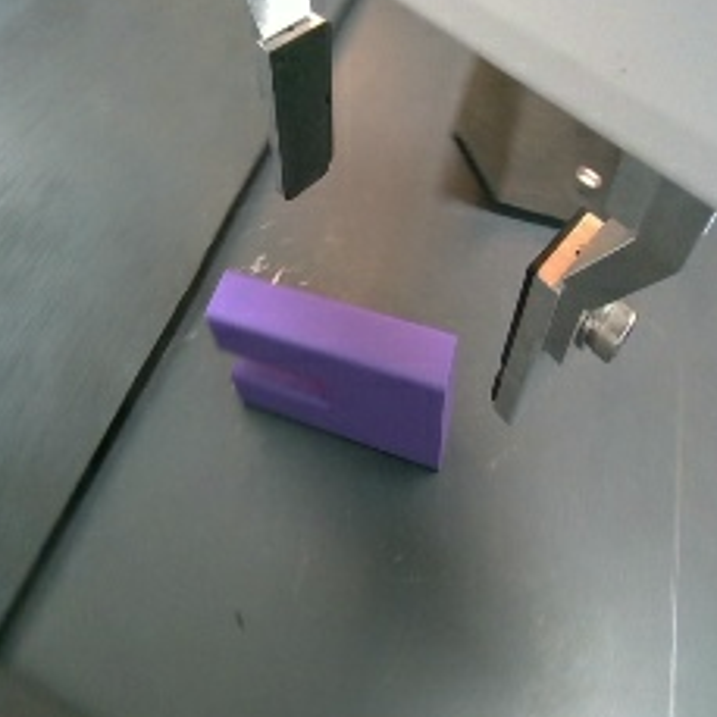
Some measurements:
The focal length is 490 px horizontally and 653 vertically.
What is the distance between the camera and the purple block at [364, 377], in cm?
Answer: Around 19 cm.
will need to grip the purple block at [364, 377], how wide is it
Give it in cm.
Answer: Around 5 cm.
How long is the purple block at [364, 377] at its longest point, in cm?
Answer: Around 10 cm.
